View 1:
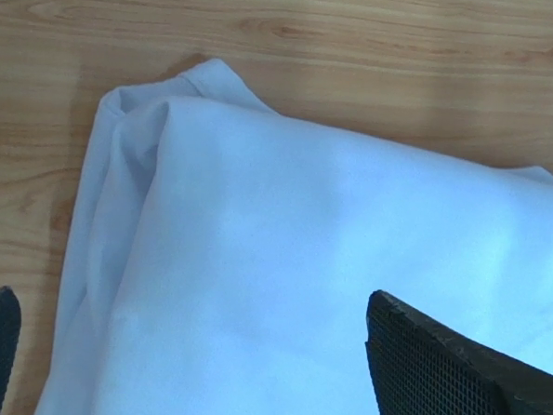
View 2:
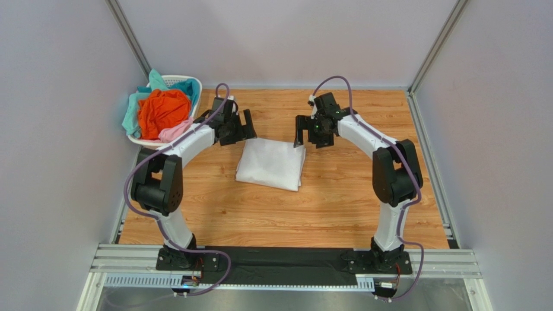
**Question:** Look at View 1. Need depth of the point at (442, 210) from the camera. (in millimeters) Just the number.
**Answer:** 238

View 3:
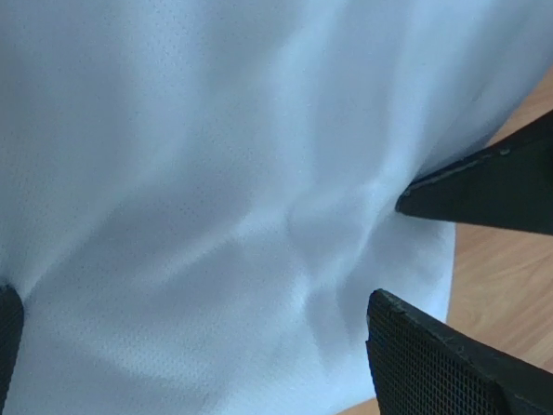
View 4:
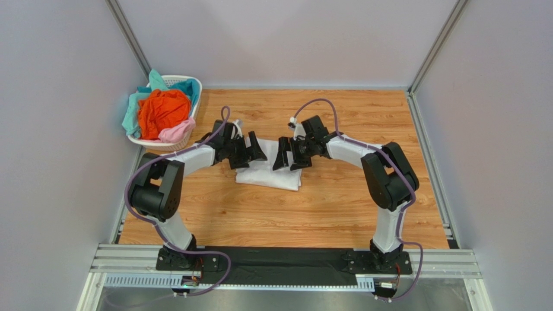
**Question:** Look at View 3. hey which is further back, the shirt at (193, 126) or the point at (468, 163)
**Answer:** point at (468, 163)

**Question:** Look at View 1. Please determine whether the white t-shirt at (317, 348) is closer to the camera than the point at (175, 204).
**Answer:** No.

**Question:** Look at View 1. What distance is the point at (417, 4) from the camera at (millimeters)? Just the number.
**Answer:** 259

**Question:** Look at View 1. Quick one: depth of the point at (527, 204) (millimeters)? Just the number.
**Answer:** 256

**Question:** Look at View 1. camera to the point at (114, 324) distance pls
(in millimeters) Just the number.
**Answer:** 189

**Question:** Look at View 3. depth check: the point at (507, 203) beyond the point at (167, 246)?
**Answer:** Yes.

